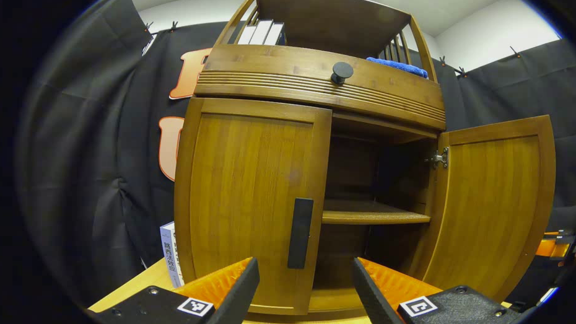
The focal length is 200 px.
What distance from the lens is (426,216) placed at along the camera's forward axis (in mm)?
368

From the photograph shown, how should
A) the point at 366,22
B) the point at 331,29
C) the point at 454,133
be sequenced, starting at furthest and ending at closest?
the point at 331,29
the point at 366,22
the point at 454,133

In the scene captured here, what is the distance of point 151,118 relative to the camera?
752 millimetres

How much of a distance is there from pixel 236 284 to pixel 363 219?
0.314 metres

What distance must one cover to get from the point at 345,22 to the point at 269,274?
36.26 inches

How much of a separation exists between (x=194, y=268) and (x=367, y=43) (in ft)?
3.419

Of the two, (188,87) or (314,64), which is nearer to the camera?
(314,64)

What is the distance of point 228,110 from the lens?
1.073 feet

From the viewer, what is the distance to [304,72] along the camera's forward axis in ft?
1.155

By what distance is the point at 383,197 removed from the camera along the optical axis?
24.42 inches

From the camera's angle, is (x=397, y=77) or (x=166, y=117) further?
(x=166, y=117)

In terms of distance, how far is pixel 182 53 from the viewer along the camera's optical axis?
74.3cm

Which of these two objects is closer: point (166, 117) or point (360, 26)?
point (360, 26)

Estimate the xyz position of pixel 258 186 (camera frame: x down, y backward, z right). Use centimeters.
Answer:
(4.6, -32.6, -5.0)

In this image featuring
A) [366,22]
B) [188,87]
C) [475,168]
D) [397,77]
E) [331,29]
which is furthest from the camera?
[188,87]

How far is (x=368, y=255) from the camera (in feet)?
2.157

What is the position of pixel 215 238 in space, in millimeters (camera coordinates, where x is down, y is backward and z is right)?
(154, -318, -135)

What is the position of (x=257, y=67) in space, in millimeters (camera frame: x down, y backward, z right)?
(-211, -350, -64)

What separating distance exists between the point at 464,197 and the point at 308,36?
845 mm

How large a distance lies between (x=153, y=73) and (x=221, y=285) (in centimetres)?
108.8

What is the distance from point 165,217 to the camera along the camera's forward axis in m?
0.778

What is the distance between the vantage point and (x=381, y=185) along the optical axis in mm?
649

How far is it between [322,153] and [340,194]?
0.407 metres
